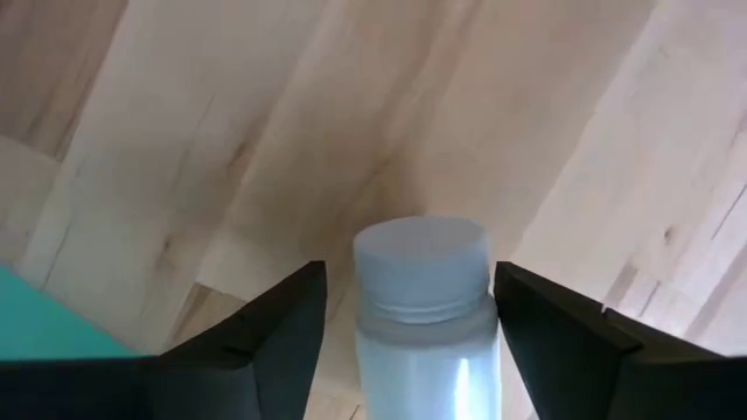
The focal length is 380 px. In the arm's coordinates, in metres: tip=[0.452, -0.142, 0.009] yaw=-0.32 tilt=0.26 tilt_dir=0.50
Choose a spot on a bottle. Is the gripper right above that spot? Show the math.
Bottle: at (426, 328)
Spot straight below the gripper: (416, 274)
Error right in the image ≈ -0.003 m
Error up in the image ≈ -0.006 m
Image right, in the arm's axes = (cos(yaw), sin(yaw)) = (cos(-0.32), sin(-0.32)) = (0.949, -0.315)
Image up, in the arm's axes = (-sin(yaw), cos(yaw)) = (0.315, 0.949)
Move = error right × image right + error up × image up = -0.003 × (0.949, -0.315) + (-0.006) × (0.315, 0.949) = (-0.005, -0.005) m
New position = tip + move = (0.452, -0.142) + (-0.005, -0.005) = (0.447, -0.147) m
Length of the move = √((-0.005)² + (-0.005)²) = 0.007 m
Lined up (within 0.02 m)? 0.007 < 0.02, so yes
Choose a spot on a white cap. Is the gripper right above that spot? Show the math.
White cap: at (424, 252)
Spot straight below the gripper: (416, 274)
Error right in the image ≈ -0.003 m
Error up in the image ≈ 0.012 m
Image right, in the arm's axes = (cos(yaw), sin(yaw)) = (cos(-0.32), sin(-0.32)) = (0.949, -0.315)
Image up, in the arm's axes = (-sin(yaw), cos(yaw)) = (0.315, 0.949)
Move = error right × image right + error up × image up = -0.003 × (0.949, -0.315) + 0.012 × (0.315, 0.949) = (0.001, 0.012) m
New position = tip + move = (0.452, -0.142) + (0.001, 0.012) = (0.453, -0.130) m
Length of the move = √(0.001² + 0.012²) = 0.012 m
Lined up (within 0.02 m)? 0.012 < 0.02, so yes
